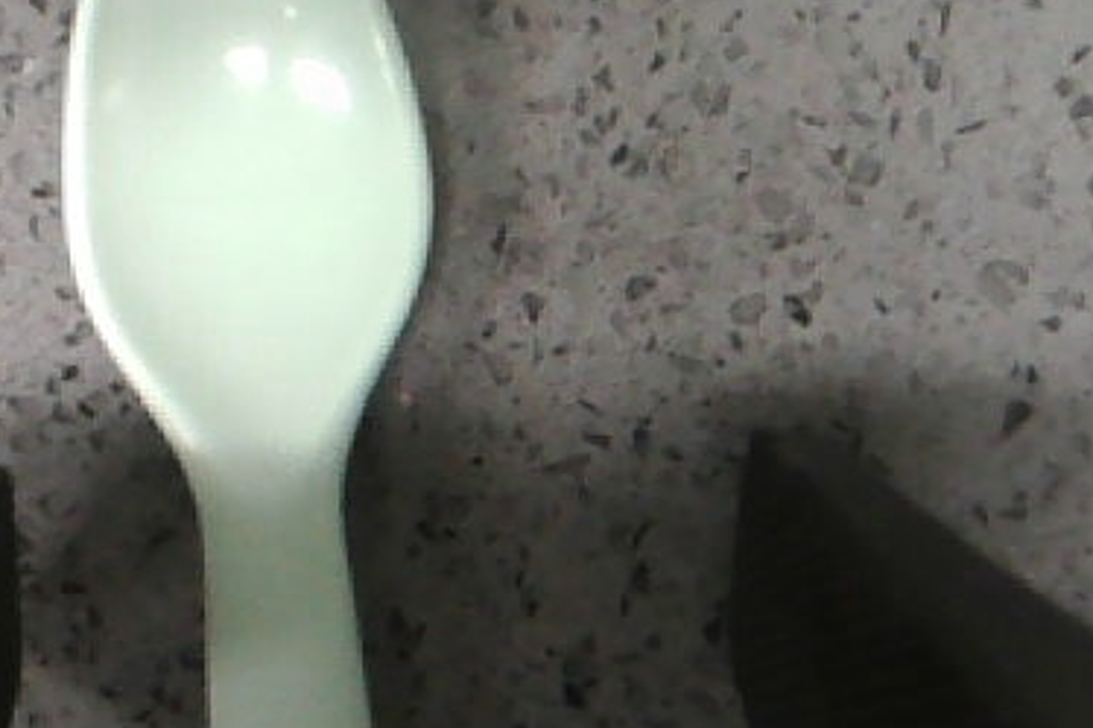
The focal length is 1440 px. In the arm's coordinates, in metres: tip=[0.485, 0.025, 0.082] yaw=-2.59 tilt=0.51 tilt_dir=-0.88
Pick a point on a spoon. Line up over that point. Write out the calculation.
Spoon: pixel (244, 191)
Spot straight below the gripper: (376, 525)
Offset right in the image ≈ -0.012 m
Offset up in the image ≈ 0.031 m
Image right, in the arm's axes = (cos(yaw), sin(yaw)) = (cos(-2.59), sin(-2.59)) = (-0.852, -0.524)
Image up, in the arm's axes = (-sin(yaw), cos(yaw)) = (0.524, -0.852)
Move = offset right × image right + offset up × image up = -0.012 × (-0.852, -0.524) + 0.031 × (0.524, -0.852) = (0.026, -0.020) m
Target = tip + move = (0.485, 0.025) + (0.026, -0.020) = (0.511, 0.005) m
Length of the move = √(0.026² + (-0.020)²) = 0.033 m
Lined up already (within 0.02 m)? 0.033 ≥ 0.02, so no
